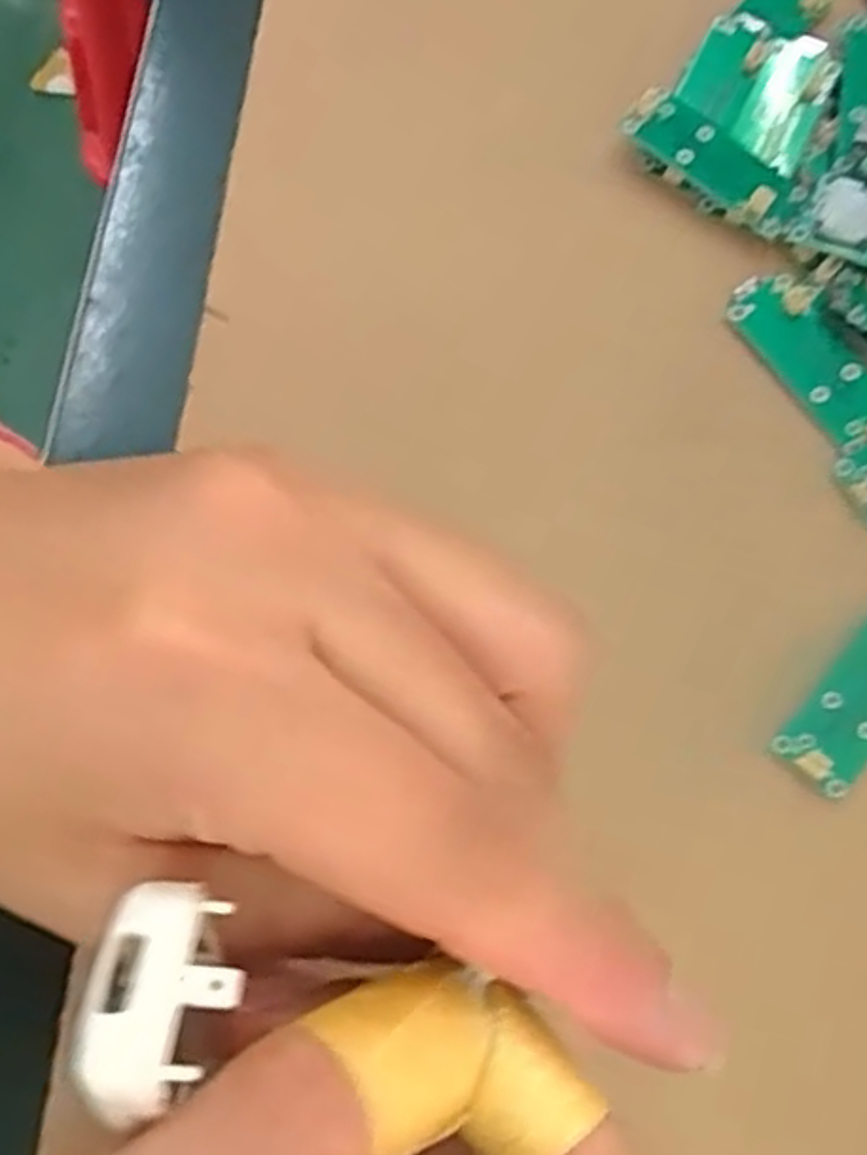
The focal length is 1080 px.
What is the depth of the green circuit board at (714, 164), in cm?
26.9
